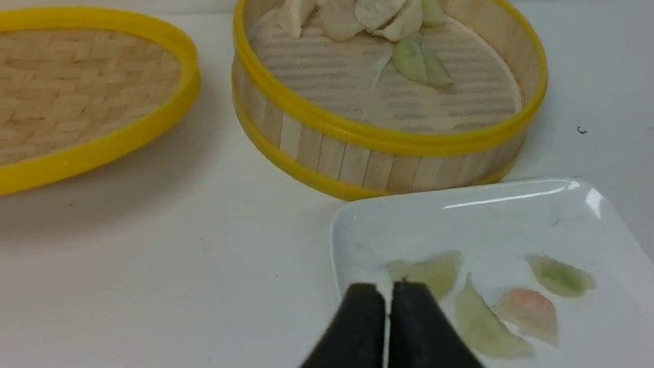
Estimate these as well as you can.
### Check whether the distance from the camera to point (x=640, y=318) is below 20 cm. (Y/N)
N

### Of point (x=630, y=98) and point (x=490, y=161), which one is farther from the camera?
Point (x=630, y=98) sits farther back.

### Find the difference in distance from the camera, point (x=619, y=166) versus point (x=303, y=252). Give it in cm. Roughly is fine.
Point (x=619, y=166) is 11 cm farther back.

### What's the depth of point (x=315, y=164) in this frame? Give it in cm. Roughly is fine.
Looks like 48 cm.

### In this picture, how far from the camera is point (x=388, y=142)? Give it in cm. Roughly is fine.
About 45 cm.

